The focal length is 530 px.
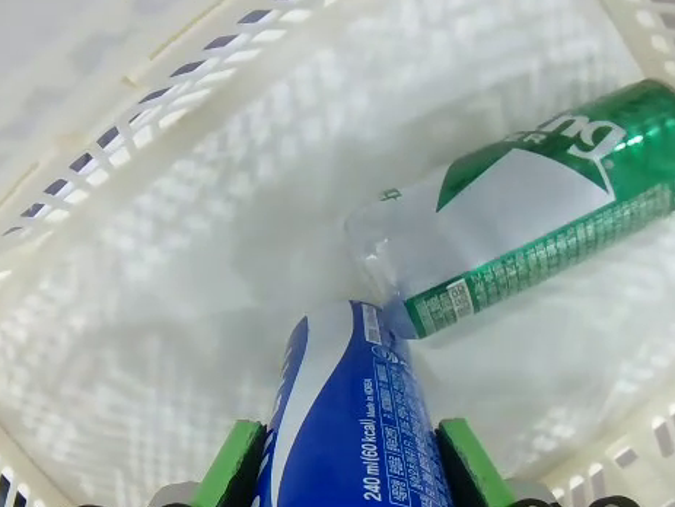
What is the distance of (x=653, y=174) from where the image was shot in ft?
0.513

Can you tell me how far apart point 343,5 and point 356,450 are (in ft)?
0.524

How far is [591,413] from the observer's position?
23.1 centimetres

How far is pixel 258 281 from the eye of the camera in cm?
21.4

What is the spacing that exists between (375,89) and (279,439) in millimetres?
136

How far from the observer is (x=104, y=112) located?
117 millimetres

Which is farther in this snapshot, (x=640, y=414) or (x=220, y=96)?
(x=640, y=414)

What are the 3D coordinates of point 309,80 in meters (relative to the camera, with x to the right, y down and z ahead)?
(-0.010, -0.067, 0.196)

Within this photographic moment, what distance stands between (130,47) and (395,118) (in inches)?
4.97

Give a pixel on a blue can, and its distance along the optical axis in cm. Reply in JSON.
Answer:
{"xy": [350, 458], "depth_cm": 10.6}

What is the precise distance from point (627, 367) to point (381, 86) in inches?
6.86

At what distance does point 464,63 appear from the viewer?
0.646 ft

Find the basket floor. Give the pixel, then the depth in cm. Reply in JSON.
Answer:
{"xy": [210, 328], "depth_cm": 21.8}

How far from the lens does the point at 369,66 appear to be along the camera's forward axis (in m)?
0.196

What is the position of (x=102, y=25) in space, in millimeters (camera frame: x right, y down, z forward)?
(-37, -38, 74)

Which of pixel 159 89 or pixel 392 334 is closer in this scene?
pixel 159 89

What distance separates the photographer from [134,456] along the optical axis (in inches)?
9.11

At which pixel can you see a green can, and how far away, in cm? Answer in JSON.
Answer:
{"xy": [562, 210], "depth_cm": 15.8}

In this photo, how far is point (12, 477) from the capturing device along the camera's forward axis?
0.698 feet

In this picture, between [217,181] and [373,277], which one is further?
[217,181]
